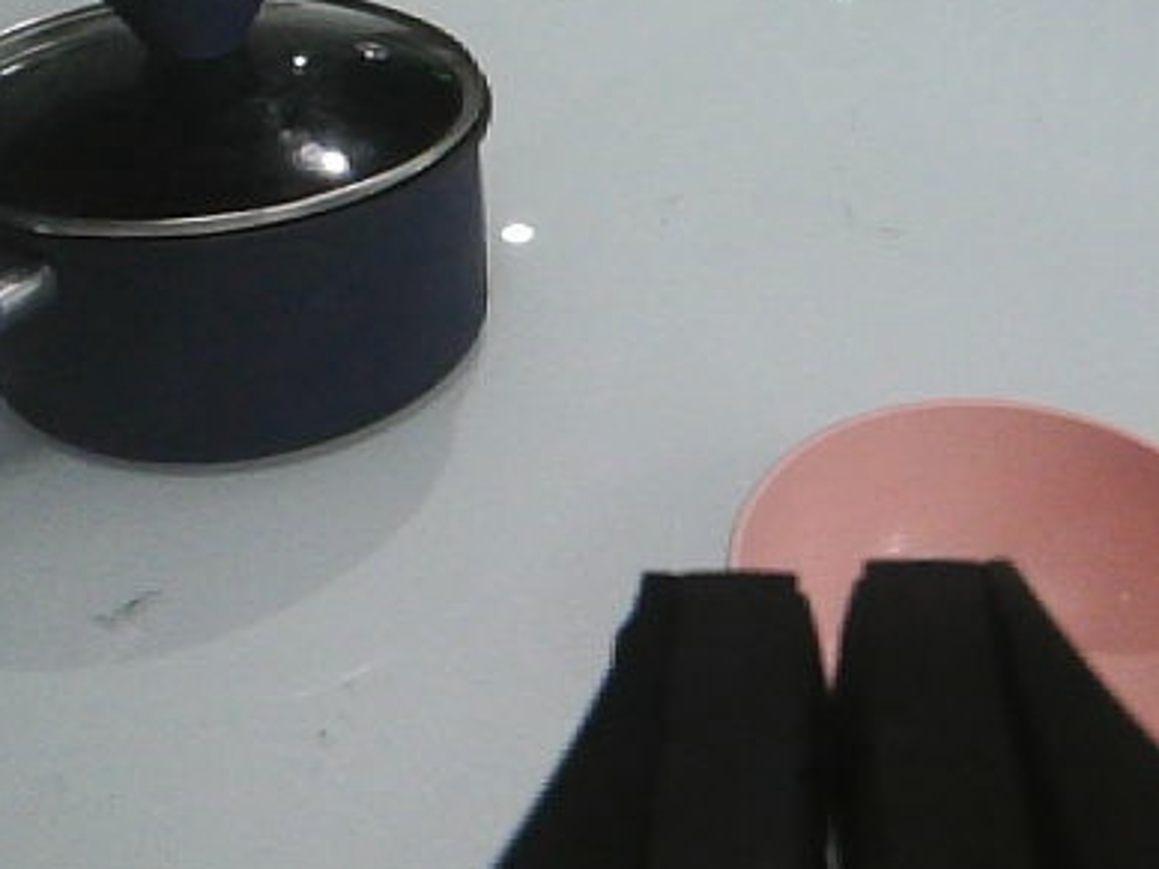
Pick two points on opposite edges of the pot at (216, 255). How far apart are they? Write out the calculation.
Actual size ≈ 12.6 cm
Opposite edges: (168, 49), (168, 461)
Apparent size = 461 − 49 = 412 px
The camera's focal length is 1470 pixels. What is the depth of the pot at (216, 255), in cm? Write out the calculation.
Distance = focal length × actual size ÷ apparent size = 1470 × 12.6 ÷ 412 = 45.0 cm
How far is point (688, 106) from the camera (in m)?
0.69
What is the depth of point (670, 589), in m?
0.10
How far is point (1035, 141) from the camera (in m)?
0.68
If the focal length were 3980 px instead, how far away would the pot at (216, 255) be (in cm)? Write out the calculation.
Distance = focal length × actual size ÷ apparent size = 3980 × 12.6 ÷ 412 = 121.7 cm
